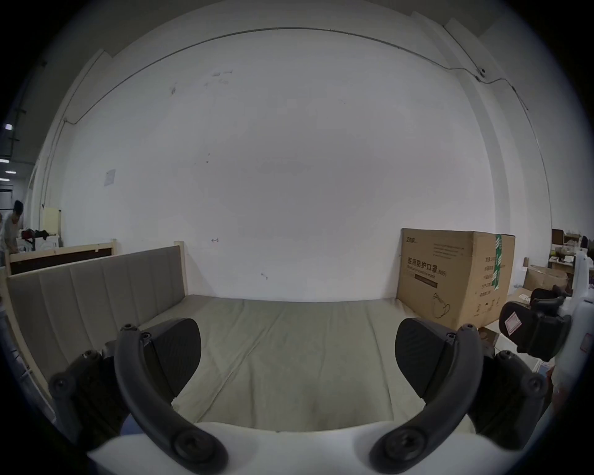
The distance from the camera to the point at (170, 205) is 106.1 cm.
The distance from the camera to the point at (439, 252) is 70.7 cm.
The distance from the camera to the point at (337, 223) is 108.2 cm.
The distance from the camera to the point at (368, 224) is 108.4 cm.
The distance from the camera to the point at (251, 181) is 106.3 cm.
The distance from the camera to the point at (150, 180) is 104.5 cm.
